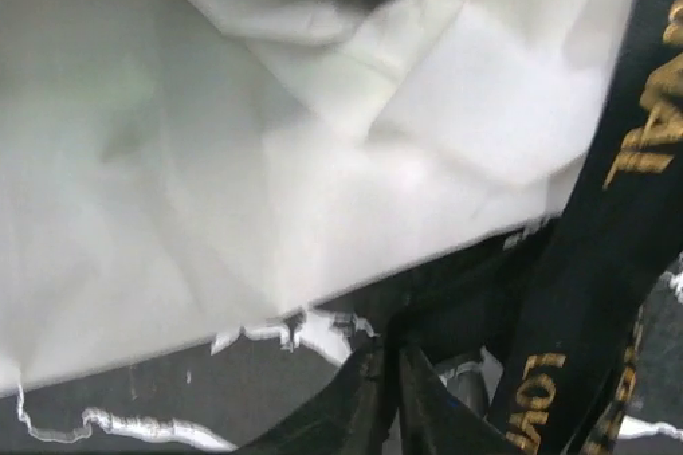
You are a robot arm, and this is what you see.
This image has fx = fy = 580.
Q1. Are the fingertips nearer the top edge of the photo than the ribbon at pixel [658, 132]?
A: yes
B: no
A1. B: no

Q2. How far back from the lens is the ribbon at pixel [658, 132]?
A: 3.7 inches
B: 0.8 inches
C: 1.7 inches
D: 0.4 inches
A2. A: 3.7 inches

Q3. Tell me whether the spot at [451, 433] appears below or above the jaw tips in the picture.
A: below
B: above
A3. A: below

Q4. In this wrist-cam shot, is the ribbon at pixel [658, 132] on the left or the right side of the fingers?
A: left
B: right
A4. B: right

